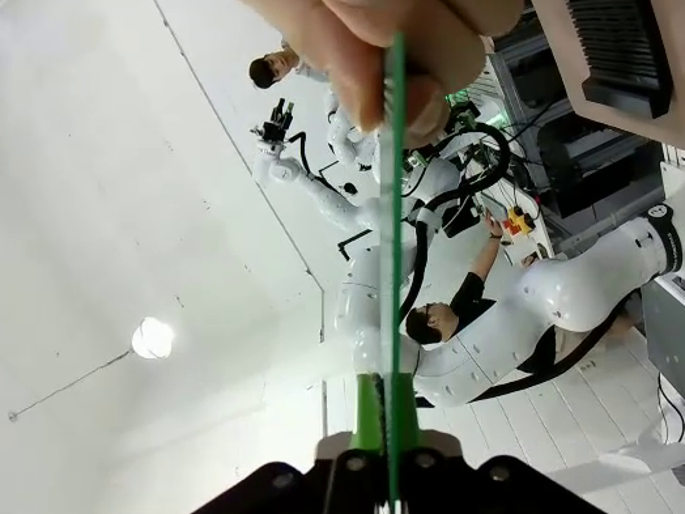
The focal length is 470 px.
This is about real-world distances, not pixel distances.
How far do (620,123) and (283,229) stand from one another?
4.770m

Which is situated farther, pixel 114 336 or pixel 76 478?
pixel 114 336

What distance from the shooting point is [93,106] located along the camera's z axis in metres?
4.341

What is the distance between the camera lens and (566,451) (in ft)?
8.156

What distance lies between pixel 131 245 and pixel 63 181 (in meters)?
1.113

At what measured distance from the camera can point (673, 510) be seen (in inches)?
65.48

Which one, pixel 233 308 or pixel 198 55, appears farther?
pixel 233 308

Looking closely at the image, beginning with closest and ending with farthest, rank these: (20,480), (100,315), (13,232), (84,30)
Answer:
(20,480) < (84,30) < (13,232) < (100,315)

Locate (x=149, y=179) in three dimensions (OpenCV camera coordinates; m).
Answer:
(-2.109, -0.847, 4.808)

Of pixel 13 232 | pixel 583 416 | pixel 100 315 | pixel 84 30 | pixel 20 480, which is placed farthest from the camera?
pixel 100 315

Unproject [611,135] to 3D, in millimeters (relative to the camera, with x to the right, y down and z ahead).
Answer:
(1170, -546, 1784)

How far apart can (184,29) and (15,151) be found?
2410mm

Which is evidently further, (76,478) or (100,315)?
(100,315)

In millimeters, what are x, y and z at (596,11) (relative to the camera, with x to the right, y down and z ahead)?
(345, -346, 522)

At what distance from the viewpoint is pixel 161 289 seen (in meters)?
5.406

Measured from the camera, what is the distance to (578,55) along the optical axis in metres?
0.658

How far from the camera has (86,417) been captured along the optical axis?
4753mm

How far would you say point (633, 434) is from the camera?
2.316 m

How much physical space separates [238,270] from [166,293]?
96.3 centimetres

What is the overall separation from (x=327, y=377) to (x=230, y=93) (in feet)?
9.695

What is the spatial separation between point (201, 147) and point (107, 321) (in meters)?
2.586

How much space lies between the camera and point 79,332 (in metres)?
5.212

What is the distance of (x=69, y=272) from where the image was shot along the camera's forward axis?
5.107m
